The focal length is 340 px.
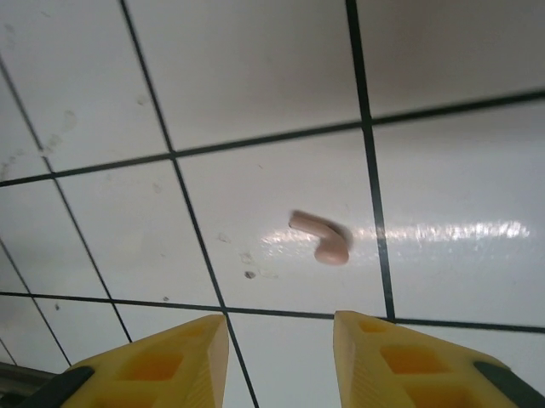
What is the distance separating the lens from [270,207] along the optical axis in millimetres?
168

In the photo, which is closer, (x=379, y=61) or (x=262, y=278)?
(x=379, y=61)

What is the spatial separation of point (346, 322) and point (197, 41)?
0.430 ft

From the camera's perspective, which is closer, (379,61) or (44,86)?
(379,61)

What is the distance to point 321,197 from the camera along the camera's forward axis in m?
0.156

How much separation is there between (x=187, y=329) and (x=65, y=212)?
0.636ft

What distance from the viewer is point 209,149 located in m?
0.167

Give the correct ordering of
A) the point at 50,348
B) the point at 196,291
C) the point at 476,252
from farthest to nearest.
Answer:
1. the point at 50,348
2. the point at 196,291
3. the point at 476,252

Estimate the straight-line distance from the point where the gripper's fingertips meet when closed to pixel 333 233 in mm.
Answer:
77

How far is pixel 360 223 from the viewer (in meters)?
0.154

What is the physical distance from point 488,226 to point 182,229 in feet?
0.499

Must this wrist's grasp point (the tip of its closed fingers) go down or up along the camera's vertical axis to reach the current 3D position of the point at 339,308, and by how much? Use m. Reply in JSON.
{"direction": "down", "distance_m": 0.020}

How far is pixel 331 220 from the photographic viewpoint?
0.159 metres

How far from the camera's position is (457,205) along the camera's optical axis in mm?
136

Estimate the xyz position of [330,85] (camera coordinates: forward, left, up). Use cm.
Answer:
(13.5, -2.4, 4.9)

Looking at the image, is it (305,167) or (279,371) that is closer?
(305,167)

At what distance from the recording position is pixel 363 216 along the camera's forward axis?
0.152 meters

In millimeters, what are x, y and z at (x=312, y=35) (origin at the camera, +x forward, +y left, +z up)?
(130, -16, 67)

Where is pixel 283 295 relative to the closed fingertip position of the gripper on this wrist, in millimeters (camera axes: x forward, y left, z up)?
(95, -4, -15)

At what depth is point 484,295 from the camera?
14.7 centimetres

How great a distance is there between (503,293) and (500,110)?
0.078 m

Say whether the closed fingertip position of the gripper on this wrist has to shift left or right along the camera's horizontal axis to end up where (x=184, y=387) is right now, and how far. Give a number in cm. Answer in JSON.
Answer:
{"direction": "left", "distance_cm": 1.7}

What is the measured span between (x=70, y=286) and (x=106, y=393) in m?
0.248

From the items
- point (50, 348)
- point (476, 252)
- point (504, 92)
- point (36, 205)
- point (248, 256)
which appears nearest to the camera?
point (504, 92)

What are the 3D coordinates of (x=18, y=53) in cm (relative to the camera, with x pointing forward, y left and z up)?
(18.7, 14.2, 8.6)

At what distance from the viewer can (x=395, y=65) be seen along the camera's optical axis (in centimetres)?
12.4

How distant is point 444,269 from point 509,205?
38 millimetres
